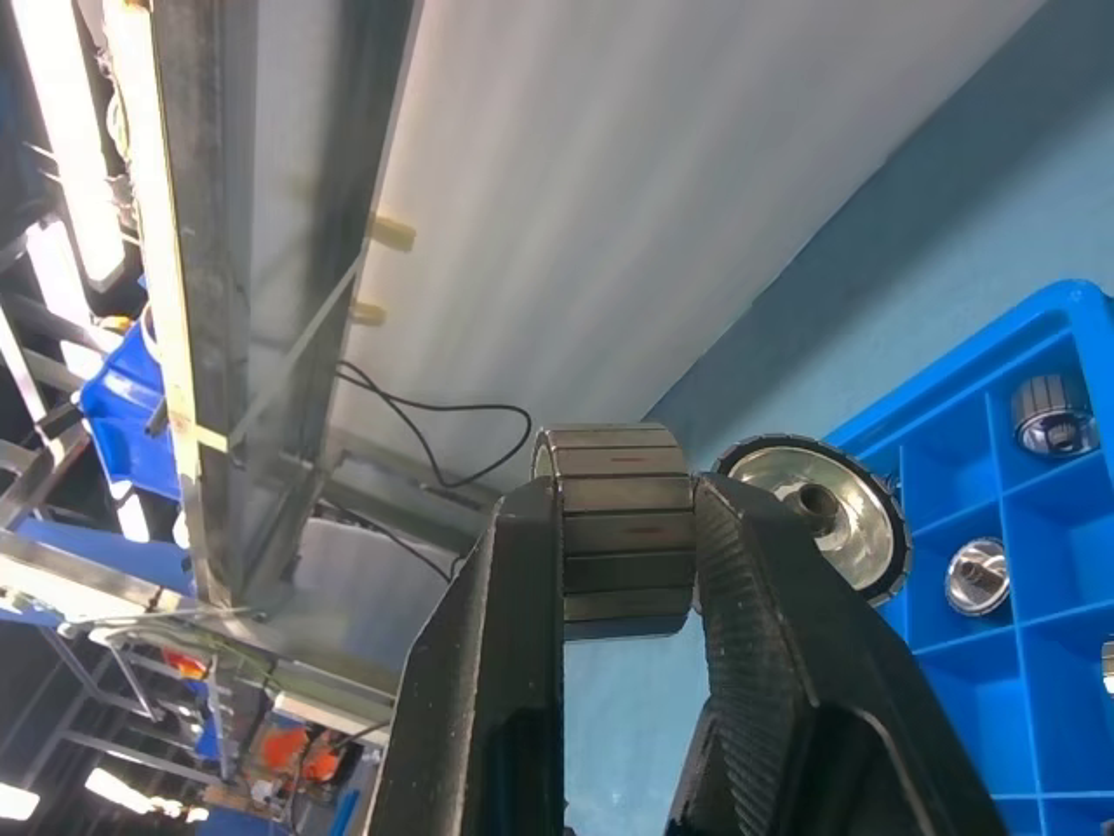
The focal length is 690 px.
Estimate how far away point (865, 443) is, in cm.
36.4
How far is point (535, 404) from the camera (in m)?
0.960
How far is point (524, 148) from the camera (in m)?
0.686
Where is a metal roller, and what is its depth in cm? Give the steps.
Location: (624, 486)
Edges: (609, 425), (619, 635)
Size in the image = sqrt((619 - 609)^2 + (635 - 425)^2) = 210 px
Actual size: about 3.4 cm
Depth = focal length * actual size / size in the image = 690 * 3.4 / 210 = 11.2 cm
